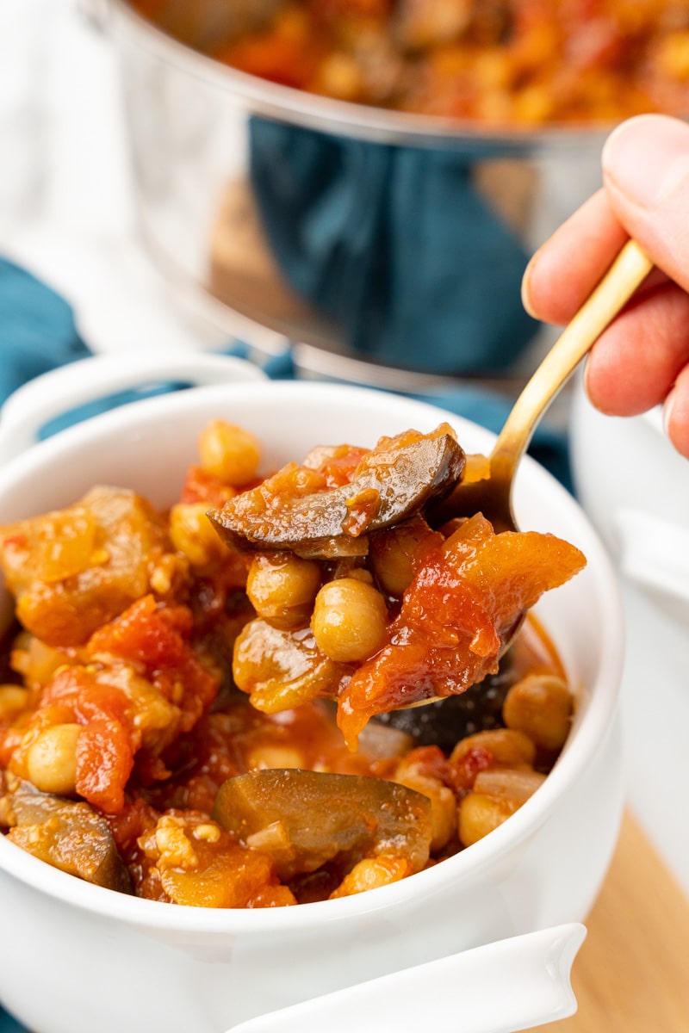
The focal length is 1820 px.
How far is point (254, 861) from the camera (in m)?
0.277
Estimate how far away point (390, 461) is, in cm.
27.7
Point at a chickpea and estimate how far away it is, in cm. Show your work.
Location: (499, 748)
Edges: (456, 745), (535, 750)
Apparent size = sqrt((535 - 456)^2 + (750 - 745)^2) = 79 px
Actual size ≈ 1.3 cm
Distance = focal length * actual size / apparent size = 1820 * 1.3 / 79 = 29.9 cm
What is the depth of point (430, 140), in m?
0.418
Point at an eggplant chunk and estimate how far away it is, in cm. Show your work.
Location: (343, 504)
Edges: (223, 539), (462, 460)
Apparent size = sqrt((462 - 223)^2 + (539 - 460)^2) = 252 px
Actual size ≈ 3.8 cm
Distance = focal length * actual size / apparent size = 1820 * 3.8 / 252 = 27.4 cm
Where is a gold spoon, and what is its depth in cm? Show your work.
Location: (538, 402)
Edges: (414, 703), (630, 241)
Apparent size = sqrt((630 - 414)^2 + (703 - 241)^2) = 510 px
Actual size ≈ 8.7 cm
Distance = focal length * actual size / apparent size = 1820 * 8.7 / 510 = 31.0 cm
